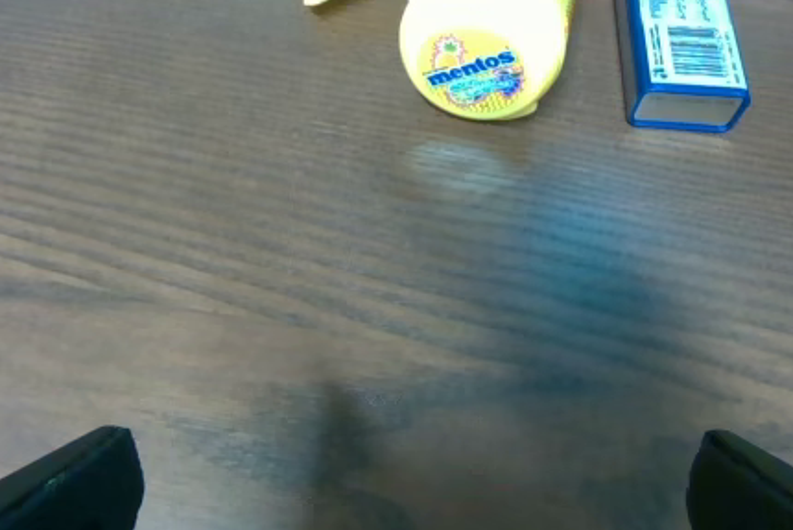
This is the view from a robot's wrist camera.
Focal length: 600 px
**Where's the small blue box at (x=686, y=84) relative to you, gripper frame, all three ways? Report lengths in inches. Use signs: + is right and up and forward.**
(+3.8, +1.3, +5.7)

